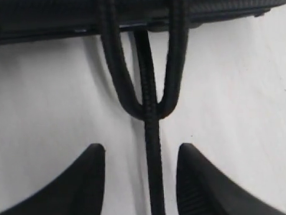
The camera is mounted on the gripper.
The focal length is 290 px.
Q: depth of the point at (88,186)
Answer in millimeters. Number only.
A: 88
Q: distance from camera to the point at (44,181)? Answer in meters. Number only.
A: 0.139
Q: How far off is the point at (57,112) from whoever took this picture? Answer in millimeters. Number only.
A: 140
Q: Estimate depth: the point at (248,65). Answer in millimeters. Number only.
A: 163
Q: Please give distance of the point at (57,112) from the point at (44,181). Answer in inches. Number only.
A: 1.3
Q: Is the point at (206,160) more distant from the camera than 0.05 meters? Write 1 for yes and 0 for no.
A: 1
